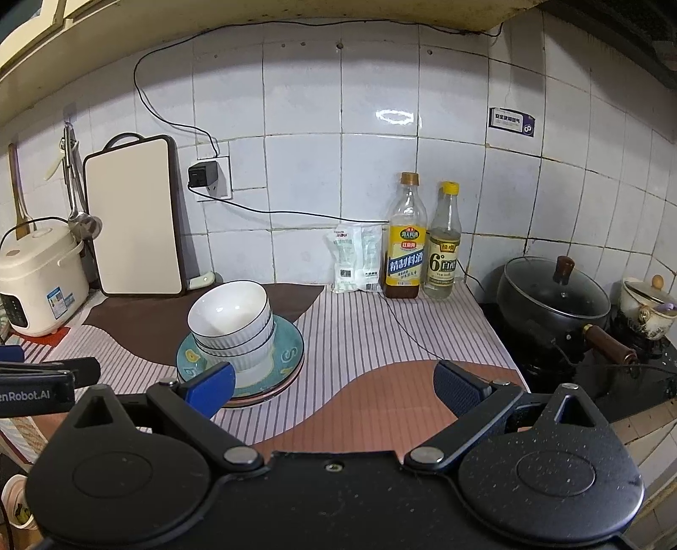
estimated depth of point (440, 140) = 22.1 inches
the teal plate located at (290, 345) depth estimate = 19.3 inches
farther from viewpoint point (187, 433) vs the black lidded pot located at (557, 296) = the black lidded pot located at (557, 296)
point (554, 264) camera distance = 22.6 inches
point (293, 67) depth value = 19.3 inches
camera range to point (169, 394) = 3.2 inches
